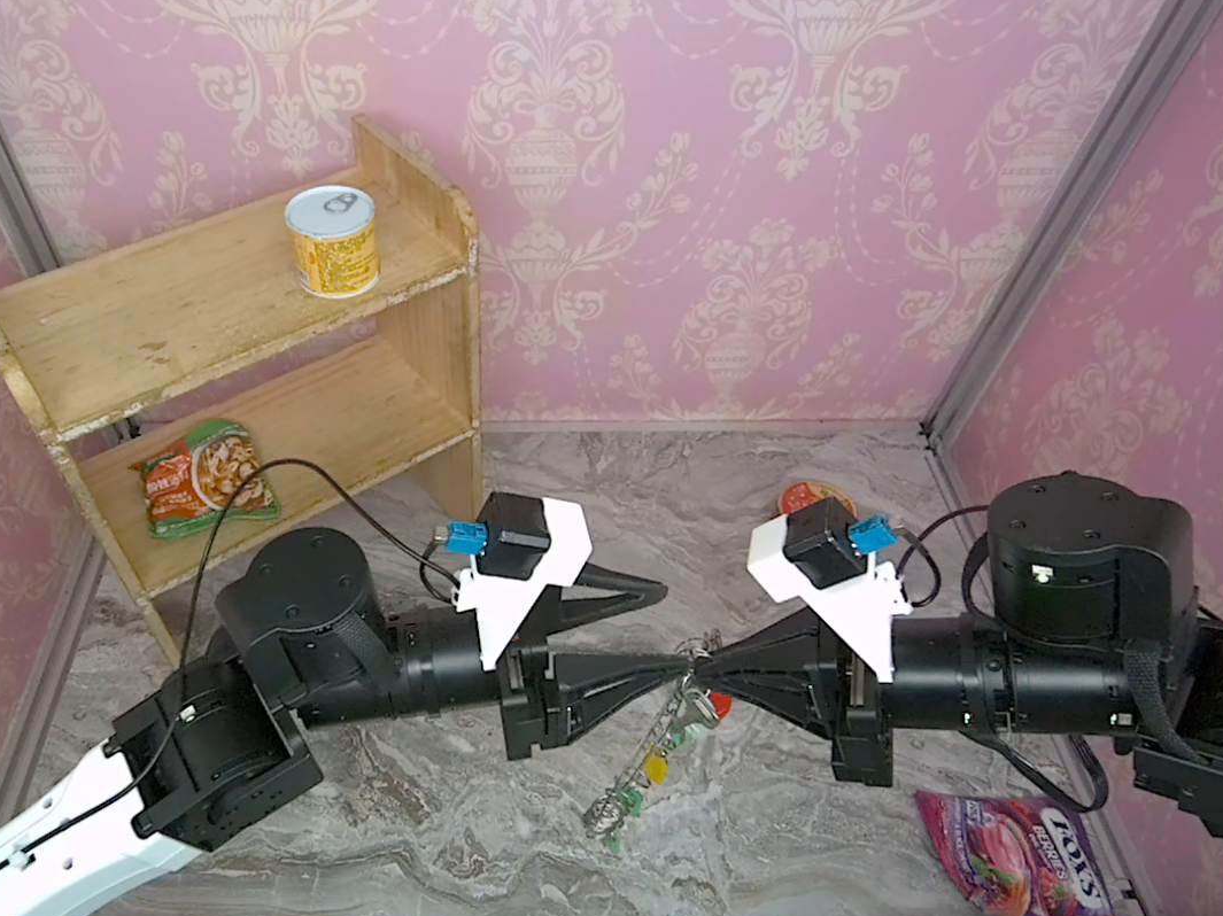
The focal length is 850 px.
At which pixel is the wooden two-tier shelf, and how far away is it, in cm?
(216, 388), 68.9 cm
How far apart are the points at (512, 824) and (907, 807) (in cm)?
40.8
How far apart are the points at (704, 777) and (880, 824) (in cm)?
17.8
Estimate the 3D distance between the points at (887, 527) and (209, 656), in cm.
34.7
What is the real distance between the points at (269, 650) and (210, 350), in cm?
39.4
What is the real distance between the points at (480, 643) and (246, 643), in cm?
12.4
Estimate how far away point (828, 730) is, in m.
0.46
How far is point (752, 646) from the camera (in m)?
0.47
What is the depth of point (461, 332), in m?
0.85
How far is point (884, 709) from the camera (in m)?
0.43
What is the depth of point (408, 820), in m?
0.87
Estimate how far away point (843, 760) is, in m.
0.44
